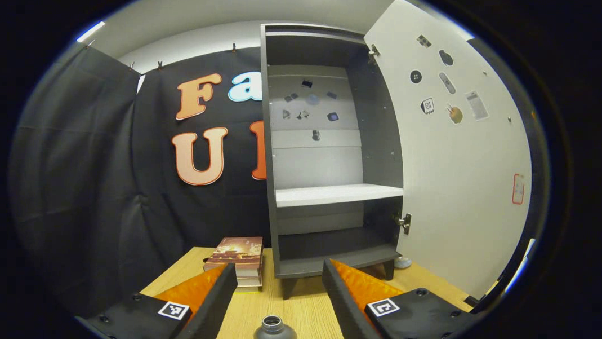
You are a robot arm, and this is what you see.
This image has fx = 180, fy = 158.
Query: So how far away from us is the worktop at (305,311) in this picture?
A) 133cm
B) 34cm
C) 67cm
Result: B
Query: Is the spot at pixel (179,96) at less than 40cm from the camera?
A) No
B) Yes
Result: A
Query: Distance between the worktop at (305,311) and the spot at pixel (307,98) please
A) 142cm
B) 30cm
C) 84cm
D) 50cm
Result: C
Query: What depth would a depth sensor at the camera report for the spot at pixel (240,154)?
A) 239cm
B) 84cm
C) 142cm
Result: B
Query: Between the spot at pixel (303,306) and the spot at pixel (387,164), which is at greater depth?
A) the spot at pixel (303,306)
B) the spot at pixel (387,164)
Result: B
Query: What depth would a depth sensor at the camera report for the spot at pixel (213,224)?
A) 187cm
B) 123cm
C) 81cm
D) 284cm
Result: C
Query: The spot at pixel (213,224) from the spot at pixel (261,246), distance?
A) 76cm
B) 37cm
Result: B
